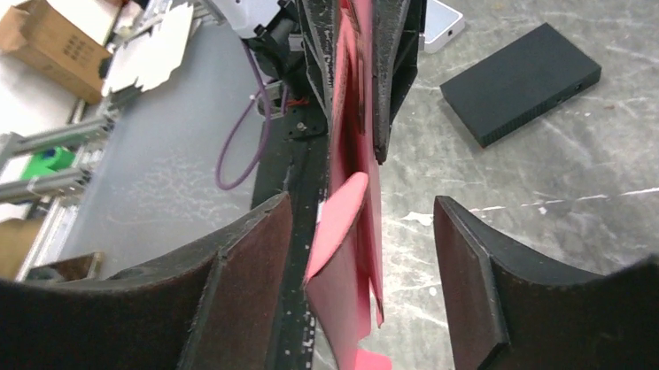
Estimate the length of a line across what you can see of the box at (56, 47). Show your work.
True size: about 34.8 cm
Opposite edges: (42, 73), (71, 23)
Size in pixels = sqrt((71 - 42)^2 + (73 - 23)^2) = 58 px
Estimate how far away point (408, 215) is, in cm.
45.2
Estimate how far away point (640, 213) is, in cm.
36.8
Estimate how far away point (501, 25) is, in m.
0.55
